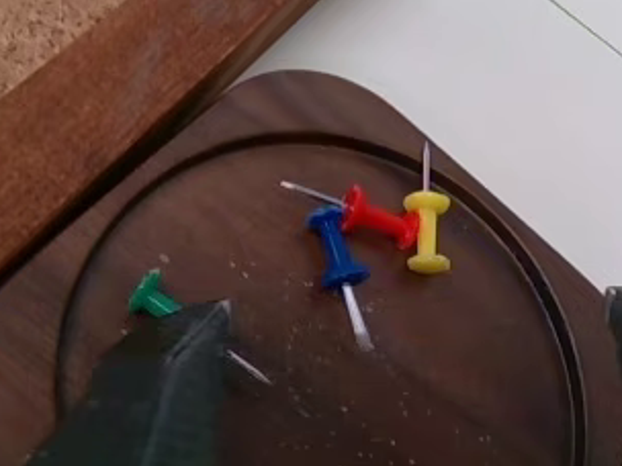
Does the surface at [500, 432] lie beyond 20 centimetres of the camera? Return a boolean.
False
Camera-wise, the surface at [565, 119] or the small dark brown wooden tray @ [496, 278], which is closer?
The small dark brown wooden tray @ [496, 278].
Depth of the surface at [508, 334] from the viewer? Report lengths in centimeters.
13.5 centimetres.
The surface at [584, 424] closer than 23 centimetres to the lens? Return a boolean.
True
